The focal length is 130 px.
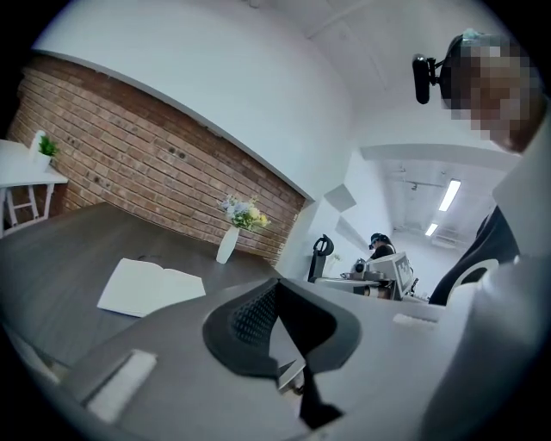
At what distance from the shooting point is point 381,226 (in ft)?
8.568

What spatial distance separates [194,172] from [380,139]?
1565mm

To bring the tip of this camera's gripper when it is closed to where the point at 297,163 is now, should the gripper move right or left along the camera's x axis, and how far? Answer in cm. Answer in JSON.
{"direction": "right", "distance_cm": 14.4}

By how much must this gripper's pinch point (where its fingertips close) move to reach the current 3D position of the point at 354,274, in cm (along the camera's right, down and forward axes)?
(12.8, 4.6, 9.0)

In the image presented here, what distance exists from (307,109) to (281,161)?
544 millimetres

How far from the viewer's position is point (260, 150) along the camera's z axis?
0.751 m

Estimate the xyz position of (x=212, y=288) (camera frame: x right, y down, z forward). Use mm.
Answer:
(-237, 255, 412)

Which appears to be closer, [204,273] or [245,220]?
[204,273]

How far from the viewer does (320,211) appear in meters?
1.121

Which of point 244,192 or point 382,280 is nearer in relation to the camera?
point 382,280

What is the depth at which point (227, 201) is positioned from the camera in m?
0.589

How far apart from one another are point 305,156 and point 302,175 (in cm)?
15.4

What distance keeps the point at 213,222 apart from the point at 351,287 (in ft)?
2.793

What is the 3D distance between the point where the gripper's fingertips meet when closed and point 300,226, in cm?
108.2

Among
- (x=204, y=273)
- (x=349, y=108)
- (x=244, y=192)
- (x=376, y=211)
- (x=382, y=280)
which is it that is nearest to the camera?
(x=382, y=280)

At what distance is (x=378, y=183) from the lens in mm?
2087

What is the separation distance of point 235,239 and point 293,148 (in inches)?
28.96

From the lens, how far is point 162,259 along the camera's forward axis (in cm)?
38.9

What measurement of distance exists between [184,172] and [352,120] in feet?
6.132

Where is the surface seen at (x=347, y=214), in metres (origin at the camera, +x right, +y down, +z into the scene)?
(0.872, -0.043, 1.500)

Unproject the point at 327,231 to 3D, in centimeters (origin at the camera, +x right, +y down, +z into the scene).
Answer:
(50.0, 12.9, 123.6)

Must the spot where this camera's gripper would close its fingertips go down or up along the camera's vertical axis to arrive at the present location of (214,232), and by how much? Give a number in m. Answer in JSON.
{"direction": "down", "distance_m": 0.047}

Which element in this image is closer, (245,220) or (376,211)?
(245,220)

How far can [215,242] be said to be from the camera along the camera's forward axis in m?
0.847

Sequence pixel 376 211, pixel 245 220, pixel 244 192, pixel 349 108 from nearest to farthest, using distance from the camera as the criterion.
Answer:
1. pixel 245 220
2. pixel 244 192
3. pixel 349 108
4. pixel 376 211

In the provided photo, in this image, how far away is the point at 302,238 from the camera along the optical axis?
1.098 metres

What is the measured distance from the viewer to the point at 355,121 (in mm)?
1222
